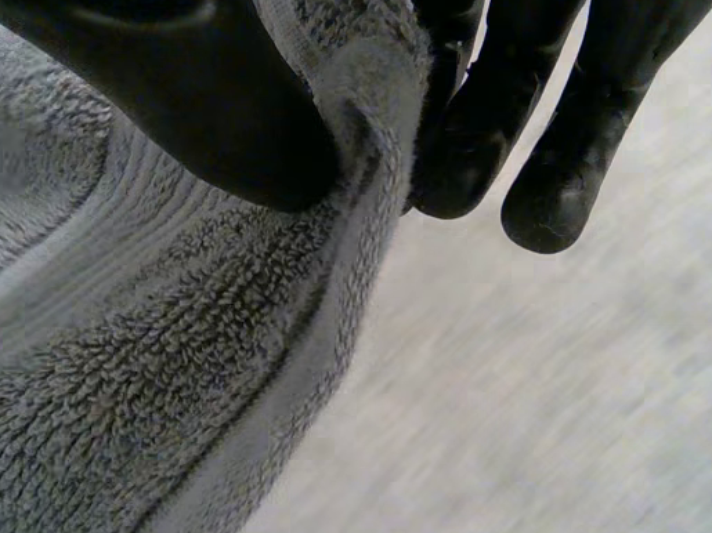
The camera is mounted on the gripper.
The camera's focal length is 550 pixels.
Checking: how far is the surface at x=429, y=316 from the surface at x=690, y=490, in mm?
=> about 277 mm
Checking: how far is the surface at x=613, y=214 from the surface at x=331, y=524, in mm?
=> about 392 mm
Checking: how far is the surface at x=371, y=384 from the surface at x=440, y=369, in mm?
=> about 66 mm
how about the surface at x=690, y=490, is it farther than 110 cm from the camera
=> no
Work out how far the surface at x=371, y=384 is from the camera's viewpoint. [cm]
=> about 51.2 cm
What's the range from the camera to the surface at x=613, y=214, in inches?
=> about 20.3 in
